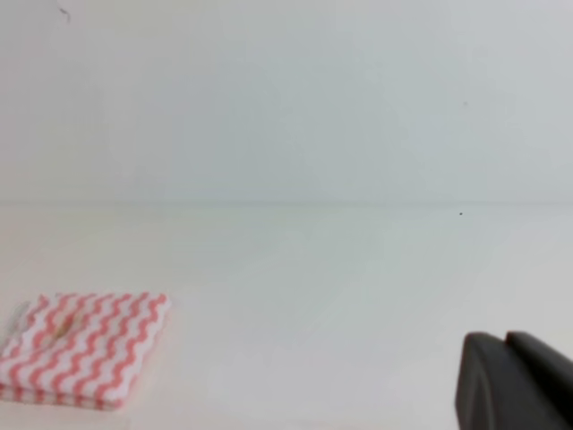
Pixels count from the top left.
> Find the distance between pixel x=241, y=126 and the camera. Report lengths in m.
Around 0.574 m
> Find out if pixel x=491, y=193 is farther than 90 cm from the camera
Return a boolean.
False
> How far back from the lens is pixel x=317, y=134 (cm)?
Around 57.5 cm
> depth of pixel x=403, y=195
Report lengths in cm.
Around 59.1 cm
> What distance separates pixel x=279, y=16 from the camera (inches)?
Around 20.9 in
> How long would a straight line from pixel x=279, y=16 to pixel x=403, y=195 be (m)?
Around 0.224 m
